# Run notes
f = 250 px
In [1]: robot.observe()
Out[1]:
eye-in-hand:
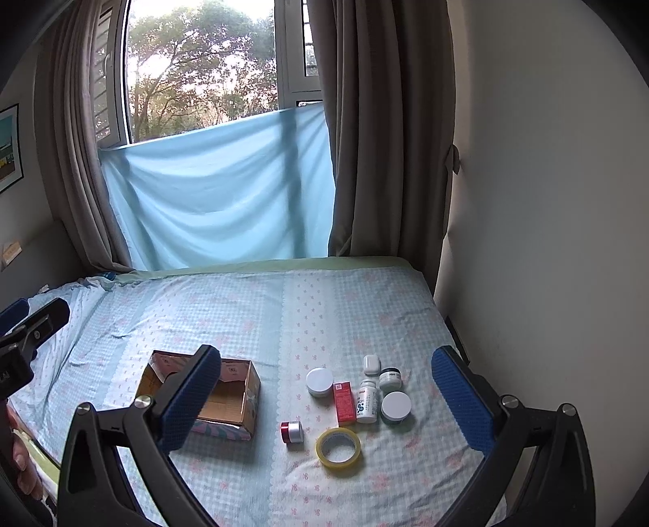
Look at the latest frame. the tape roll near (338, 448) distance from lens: 45 centimetres
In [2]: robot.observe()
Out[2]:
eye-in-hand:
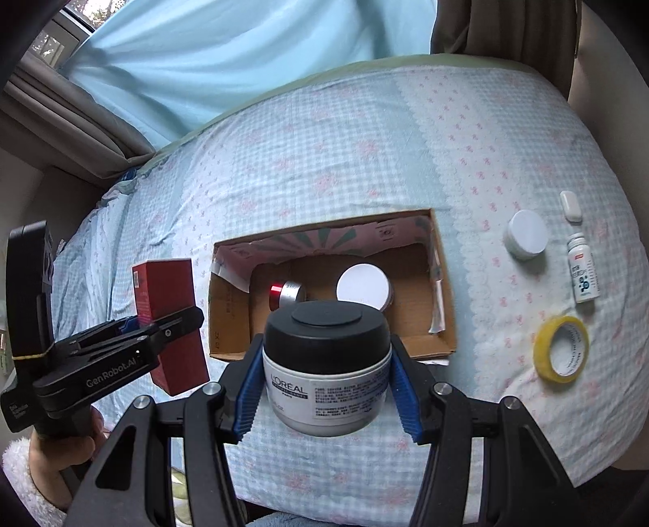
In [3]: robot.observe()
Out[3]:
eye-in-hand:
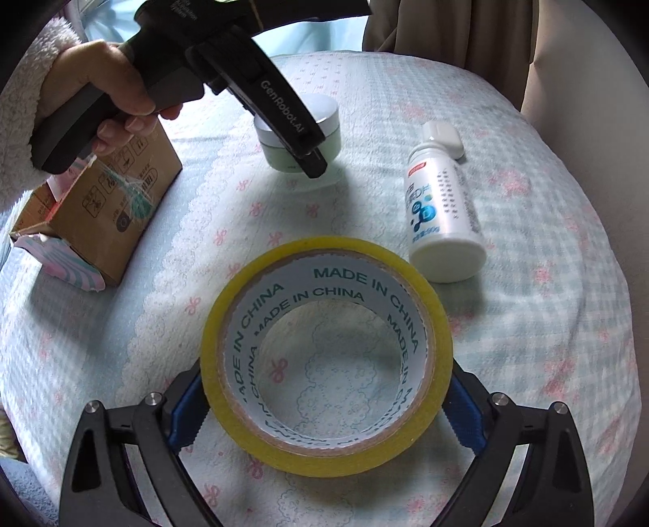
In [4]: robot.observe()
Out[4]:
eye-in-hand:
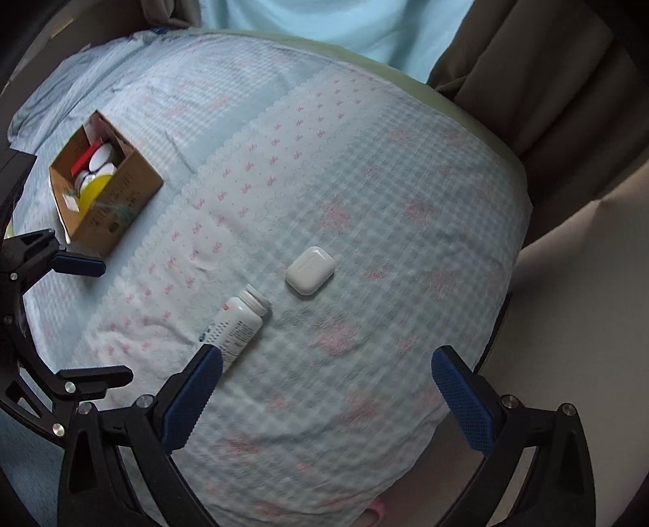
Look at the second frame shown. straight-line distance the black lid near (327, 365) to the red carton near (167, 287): 16 centimetres
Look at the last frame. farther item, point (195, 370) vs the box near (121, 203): the box near (121, 203)
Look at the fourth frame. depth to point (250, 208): 32 centimetres
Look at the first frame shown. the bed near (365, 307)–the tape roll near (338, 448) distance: 45 centimetres
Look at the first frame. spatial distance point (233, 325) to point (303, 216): 62 centimetres
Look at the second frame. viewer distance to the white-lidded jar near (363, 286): 31 centimetres
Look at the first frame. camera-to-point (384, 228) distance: 98 centimetres
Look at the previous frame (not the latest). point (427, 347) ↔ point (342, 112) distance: 29 centimetres
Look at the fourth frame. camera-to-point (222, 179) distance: 33 centimetres
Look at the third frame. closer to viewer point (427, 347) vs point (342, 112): point (427, 347)
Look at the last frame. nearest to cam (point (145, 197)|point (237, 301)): point (237, 301)
